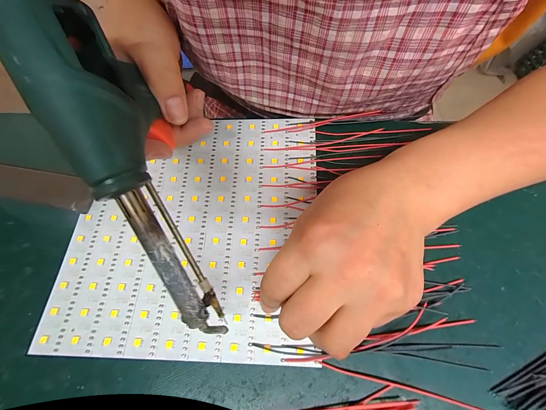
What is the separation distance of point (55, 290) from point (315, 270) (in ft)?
0.695

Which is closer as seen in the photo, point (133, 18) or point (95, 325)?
point (133, 18)

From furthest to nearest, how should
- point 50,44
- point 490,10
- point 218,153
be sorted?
point 218,153 → point 490,10 → point 50,44

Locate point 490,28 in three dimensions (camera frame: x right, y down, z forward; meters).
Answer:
(0.126, -0.102, 0.142)

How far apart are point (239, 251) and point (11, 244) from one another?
0.661 ft

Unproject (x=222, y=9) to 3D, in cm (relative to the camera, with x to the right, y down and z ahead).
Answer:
(-3.1, -12.2, 15.4)

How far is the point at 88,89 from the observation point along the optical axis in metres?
0.106

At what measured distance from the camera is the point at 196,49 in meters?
0.183

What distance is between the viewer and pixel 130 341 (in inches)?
7.10

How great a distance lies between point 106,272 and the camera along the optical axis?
0.202 m

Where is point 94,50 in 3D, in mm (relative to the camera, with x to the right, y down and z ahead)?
(-85, -73, 116)

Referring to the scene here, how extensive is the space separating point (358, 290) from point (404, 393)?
0.359ft

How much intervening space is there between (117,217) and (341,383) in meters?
0.223

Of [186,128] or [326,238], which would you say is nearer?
[326,238]

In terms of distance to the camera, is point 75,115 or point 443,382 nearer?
point 75,115

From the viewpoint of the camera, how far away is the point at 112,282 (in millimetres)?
198

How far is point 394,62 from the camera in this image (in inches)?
6.54

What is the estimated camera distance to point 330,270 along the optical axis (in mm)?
118

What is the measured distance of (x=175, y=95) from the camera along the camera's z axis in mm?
158

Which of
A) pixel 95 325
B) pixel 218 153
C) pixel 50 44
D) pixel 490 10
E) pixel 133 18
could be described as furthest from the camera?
pixel 218 153

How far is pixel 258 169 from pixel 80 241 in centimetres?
16.7

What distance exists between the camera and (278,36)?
16.7 cm

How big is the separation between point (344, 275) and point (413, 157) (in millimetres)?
90
